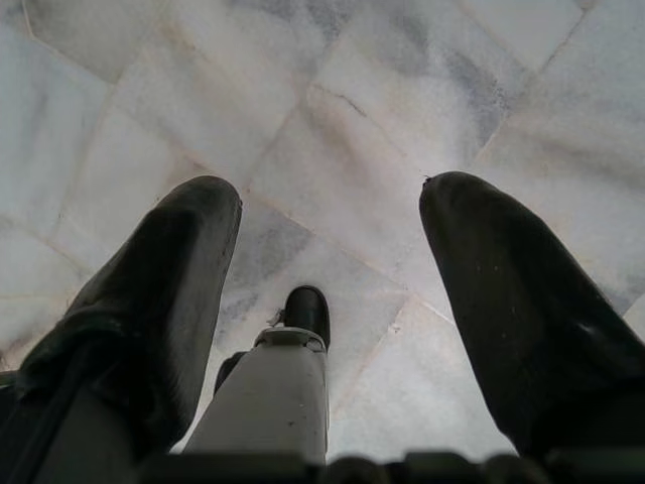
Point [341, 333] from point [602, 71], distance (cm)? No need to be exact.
57 cm
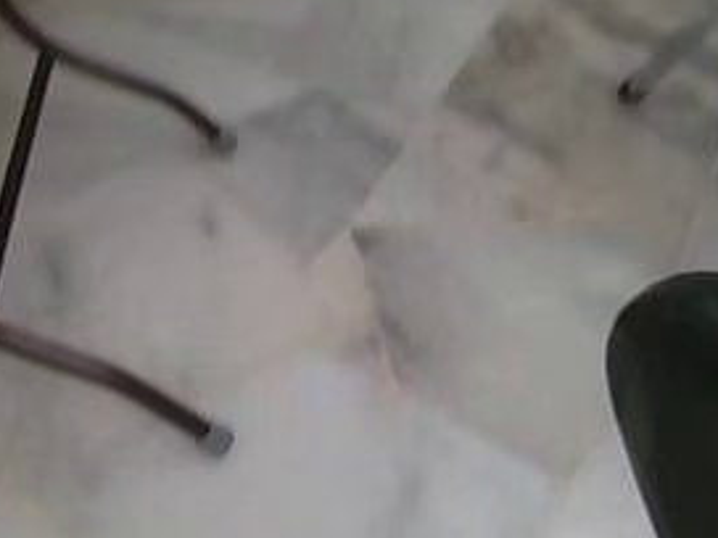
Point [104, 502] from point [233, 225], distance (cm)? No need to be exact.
35 cm
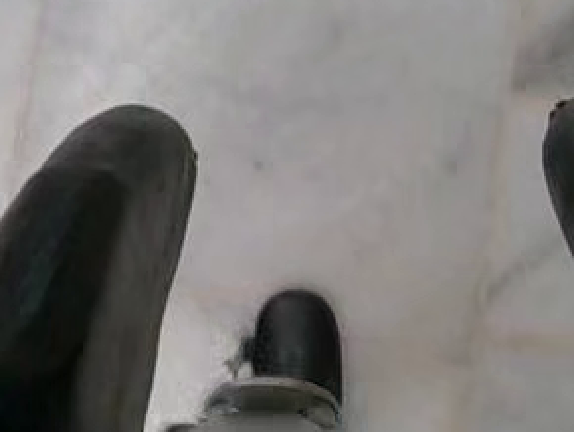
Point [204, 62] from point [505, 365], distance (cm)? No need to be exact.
35 cm
